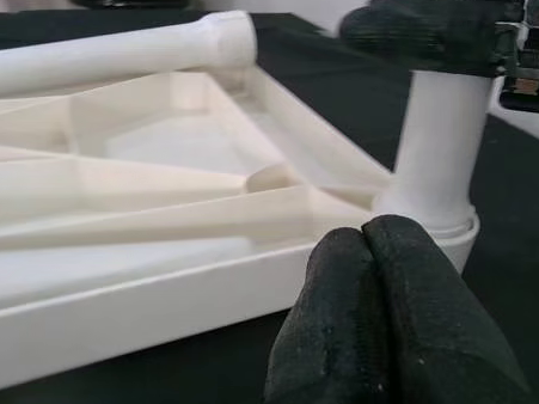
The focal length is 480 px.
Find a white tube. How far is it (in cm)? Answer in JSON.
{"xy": [219, 40], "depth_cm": 38.7}
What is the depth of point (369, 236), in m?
0.091
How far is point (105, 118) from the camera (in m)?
0.356
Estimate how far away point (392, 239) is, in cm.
8.6
